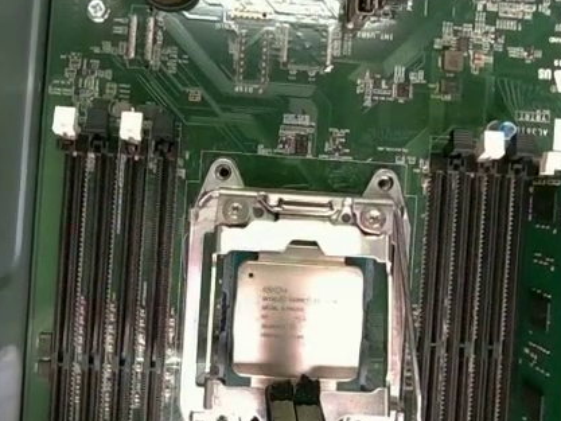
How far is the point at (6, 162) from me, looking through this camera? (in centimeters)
15.6

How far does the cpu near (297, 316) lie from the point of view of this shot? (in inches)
7.0

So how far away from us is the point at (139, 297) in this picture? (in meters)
0.179

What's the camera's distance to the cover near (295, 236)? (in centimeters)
17.8

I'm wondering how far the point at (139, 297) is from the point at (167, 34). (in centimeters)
9.0

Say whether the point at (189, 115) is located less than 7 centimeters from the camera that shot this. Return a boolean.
False

